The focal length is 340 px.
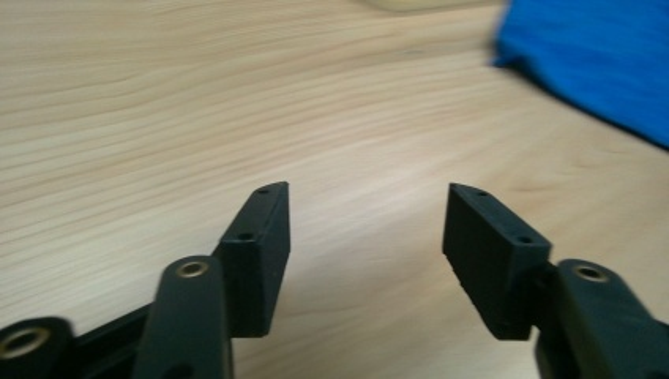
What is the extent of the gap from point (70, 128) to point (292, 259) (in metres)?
0.110

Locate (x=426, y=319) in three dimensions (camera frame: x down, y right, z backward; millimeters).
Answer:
(47, 33, -123)

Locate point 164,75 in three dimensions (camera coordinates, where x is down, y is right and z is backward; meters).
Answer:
(-0.057, -0.084, -0.169)

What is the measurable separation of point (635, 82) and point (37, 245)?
13.38 inches

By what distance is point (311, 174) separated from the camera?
149 mm

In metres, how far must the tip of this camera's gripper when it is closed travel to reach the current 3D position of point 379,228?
0.029

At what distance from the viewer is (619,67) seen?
24.0 centimetres

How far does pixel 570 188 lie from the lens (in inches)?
6.63

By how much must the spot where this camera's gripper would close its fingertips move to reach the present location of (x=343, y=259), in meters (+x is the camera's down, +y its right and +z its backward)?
(0.019, -0.006, -0.017)

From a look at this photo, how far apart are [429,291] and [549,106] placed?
0.145 m

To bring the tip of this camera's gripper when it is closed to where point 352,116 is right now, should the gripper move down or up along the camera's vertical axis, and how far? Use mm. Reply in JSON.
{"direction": "up", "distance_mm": 45}

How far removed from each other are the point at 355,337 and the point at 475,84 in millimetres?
161

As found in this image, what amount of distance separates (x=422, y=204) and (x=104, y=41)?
7.05 inches

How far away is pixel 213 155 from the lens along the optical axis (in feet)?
0.481

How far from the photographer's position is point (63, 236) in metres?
0.119

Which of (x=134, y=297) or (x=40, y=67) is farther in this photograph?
(x=40, y=67)

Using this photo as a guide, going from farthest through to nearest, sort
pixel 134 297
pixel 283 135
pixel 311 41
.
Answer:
1. pixel 311 41
2. pixel 283 135
3. pixel 134 297

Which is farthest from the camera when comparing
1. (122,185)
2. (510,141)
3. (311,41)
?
(311,41)

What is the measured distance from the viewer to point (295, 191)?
144mm

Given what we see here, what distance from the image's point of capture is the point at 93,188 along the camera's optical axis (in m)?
0.130

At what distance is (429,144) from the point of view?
16.9 centimetres

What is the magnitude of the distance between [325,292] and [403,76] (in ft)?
0.433

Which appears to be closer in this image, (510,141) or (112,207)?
(112,207)

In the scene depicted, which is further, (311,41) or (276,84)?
(311,41)

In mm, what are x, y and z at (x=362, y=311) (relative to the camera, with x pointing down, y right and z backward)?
(43, 10, -121)

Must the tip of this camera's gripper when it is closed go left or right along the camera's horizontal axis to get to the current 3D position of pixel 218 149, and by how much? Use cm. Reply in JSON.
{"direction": "left", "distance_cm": 6.0}

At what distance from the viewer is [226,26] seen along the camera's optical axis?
19.8cm
